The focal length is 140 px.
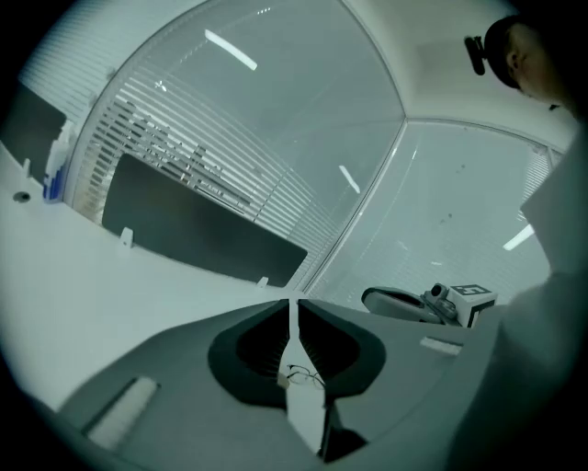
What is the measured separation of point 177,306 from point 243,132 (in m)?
0.560

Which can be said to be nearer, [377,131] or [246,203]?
[246,203]

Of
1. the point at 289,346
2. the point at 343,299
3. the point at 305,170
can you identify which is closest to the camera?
the point at 289,346

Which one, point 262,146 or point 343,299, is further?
point 343,299

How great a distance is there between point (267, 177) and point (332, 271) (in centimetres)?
63.9

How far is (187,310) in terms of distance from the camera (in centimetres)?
28.9

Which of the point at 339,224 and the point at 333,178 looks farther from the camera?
the point at 339,224

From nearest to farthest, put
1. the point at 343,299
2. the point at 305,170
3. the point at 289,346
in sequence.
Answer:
1. the point at 289,346
2. the point at 305,170
3. the point at 343,299

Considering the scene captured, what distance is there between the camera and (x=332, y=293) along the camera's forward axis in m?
0.752

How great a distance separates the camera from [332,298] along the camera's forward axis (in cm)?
74.2

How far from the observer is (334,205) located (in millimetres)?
722

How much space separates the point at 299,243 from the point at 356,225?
40.0cm

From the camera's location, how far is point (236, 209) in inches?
18.72

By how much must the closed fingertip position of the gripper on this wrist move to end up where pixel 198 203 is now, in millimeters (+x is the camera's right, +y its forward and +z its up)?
(-311, 278, 146)

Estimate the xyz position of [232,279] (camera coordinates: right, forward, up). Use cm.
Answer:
(-26.0, 54.6, -19.8)

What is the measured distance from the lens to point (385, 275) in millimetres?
615

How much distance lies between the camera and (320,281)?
83.4 centimetres

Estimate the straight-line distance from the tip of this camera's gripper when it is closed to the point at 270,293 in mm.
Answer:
581

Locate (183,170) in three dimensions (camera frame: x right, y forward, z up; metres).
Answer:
(-0.341, 0.340, 0.191)

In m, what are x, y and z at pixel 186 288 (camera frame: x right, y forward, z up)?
(-0.333, 0.348, -0.173)

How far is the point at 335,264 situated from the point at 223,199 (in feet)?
2.276

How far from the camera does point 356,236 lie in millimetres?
793

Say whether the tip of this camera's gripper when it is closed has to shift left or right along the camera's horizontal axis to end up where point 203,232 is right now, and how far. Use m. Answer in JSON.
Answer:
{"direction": "left", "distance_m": 0.316}

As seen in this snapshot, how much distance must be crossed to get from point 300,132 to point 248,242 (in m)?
0.481

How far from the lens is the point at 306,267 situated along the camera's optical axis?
78.9cm

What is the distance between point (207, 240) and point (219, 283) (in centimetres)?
17.0

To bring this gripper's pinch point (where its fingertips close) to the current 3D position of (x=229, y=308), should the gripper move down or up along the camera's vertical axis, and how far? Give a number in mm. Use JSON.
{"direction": "down", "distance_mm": 197}
